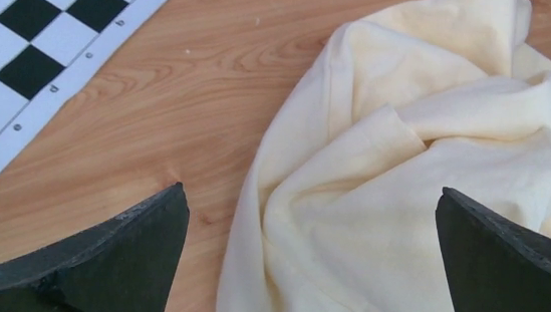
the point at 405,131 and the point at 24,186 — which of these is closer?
the point at 405,131

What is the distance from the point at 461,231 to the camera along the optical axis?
0.395ft

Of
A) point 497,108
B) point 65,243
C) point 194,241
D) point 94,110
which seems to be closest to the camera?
point 65,243

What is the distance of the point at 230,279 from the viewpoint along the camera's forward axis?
281 mm

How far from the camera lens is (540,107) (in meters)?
0.251

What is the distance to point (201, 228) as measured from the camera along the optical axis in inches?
12.36

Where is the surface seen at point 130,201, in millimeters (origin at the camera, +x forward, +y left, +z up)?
(318, 101, -32)

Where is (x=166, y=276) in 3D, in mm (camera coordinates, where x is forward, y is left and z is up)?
(131, 32, -35)

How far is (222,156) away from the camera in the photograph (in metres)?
0.331

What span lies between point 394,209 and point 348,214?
0.091 feet

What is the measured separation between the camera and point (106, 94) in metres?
0.343

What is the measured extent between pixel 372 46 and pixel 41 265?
26.3cm

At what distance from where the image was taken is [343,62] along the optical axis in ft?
0.961

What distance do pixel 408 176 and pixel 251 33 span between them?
0.624 feet

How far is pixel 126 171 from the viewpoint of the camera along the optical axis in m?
0.325

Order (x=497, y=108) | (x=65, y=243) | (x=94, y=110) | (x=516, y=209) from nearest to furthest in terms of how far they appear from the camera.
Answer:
1. (x=65, y=243)
2. (x=516, y=209)
3. (x=497, y=108)
4. (x=94, y=110)

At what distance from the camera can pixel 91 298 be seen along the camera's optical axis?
0.291 ft

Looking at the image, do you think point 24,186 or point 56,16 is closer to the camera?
point 24,186

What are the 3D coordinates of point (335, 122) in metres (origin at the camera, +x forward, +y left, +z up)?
(0.285, -0.040, 0.022)

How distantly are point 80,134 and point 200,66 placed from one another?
4.03 inches

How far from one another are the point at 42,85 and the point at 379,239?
0.273m

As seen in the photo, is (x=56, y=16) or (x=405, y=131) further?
(x=56, y=16)

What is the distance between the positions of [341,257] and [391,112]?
0.303 ft
